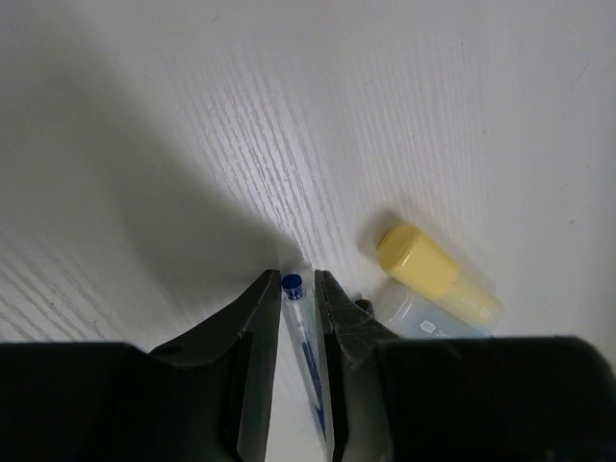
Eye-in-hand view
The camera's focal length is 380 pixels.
| the spot at <403, 17> observed depth | 13 cm. |
| the spot at <121, 81> observed depth | 10 cm. |
| the blue cap at <293, 283> observed depth | 15 cm. |
| the spot at <456, 252> observed depth | 20 cm. |
| the spot at <351, 240> observed depth | 16 cm. |
| the spot at <38, 118> observed depth | 10 cm. |
| camera range to the spot at <446, 342> | 3 cm. |
| range to the spot at <562, 22> | 17 cm. |
